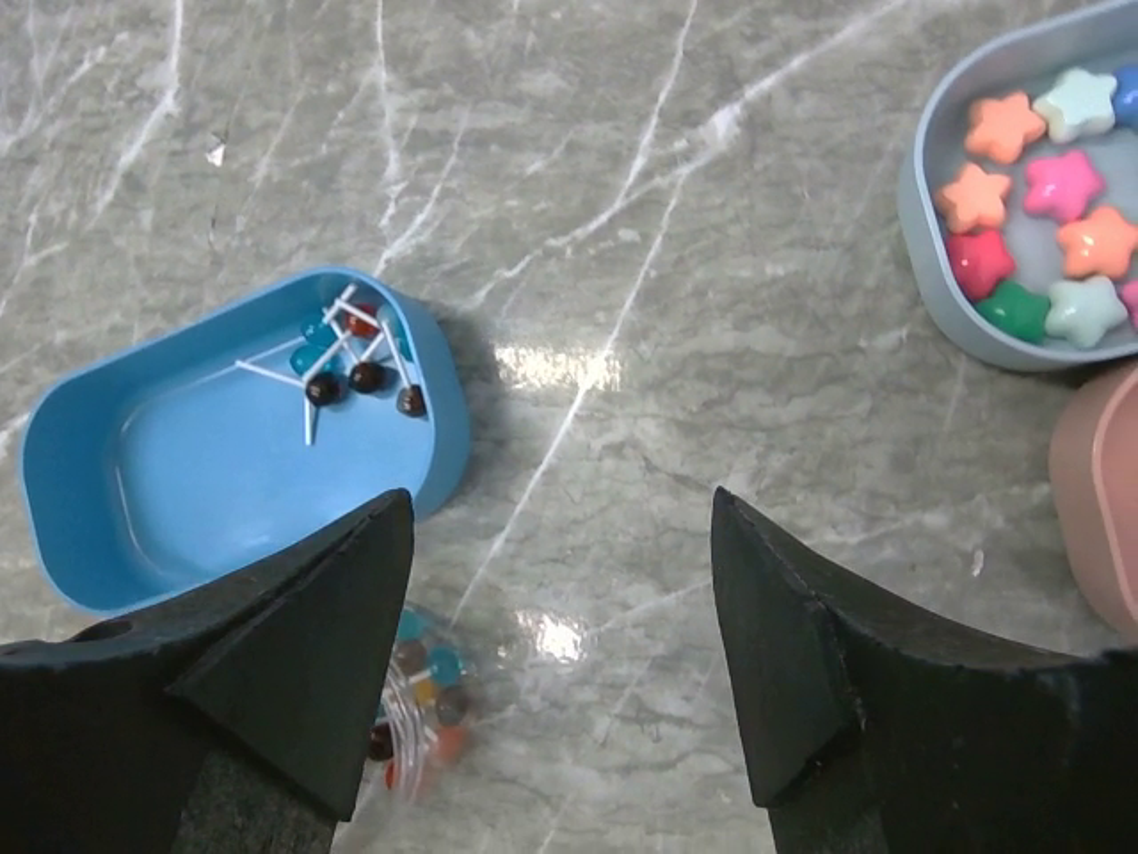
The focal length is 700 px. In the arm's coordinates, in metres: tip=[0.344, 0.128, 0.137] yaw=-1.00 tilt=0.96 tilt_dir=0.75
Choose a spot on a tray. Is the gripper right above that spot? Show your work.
Tray: at (1096, 36)
Where the gripper would land: (654, 491)
Error right in the image ~ 0.143 m
Error up in the image ~ 0.142 m
Image right, in the arm's axes = (cos(yaw), sin(yaw)) = (cos(-1.00), sin(-1.00)) = (0.540, -0.841)
Image up, in the arm's axes = (-sin(yaw), cos(yaw)) = (0.841, 0.540)
Move = error right * image right + error up * image up = 0.143 * (0.540, -0.841) + 0.142 * (0.841, 0.540) = (0.197, -0.044) m
Goal = tip + move = (0.344, 0.128) + (0.197, -0.044) = (0.541, 0.084) m
Length of the move = sqrt(0.197**2 + (-0.044)**2) = 0.202 m
Lined up (within 0.02 m)? 0.202 >= 0.02, so no
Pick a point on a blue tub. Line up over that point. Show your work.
Blue tub: at (171, 472)
Where the gripper would land: (654, 491)
Error right in the image ~ -0.222 m
Error up in the image ~ 0.006 m
Image right, in the arm's axes = (cos(yaw), sin(yaw)) = (cos(-1.00), sin(-1.00)) = (0.540, -0.841)
Image up, in the arm's axes = (-sin(yaw), cos(yaw)) = (0.841, 0.540)
Move = error right * image right + error up * image up = -0.222 * (0.540, -0.841) + 0.006 * (0.841, 0.540) = (-0.115, 0.190) m
Goal = tip + move = (0.344, 0.128) + (-0.115, 0.190) = (0.229, 0.318) m
Length of the move = sqrt((-0.115)**2 + 0.190**2) = 0.222 m
Lined up already (within 0.02 m)? 0.222 >= 0.02, so no
